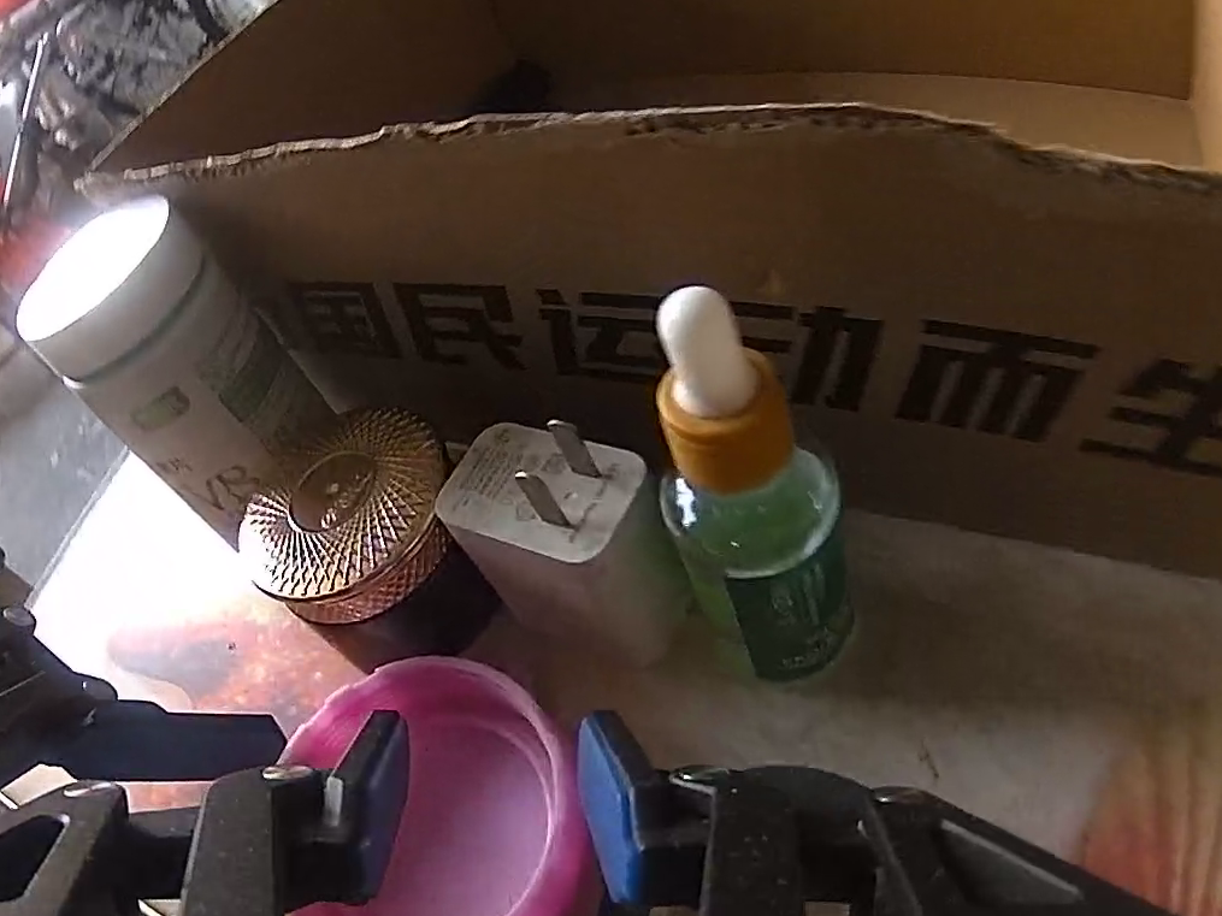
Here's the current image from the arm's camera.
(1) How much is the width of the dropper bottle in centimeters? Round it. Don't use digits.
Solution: three centimetres
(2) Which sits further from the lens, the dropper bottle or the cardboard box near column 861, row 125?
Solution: the dropper bottle
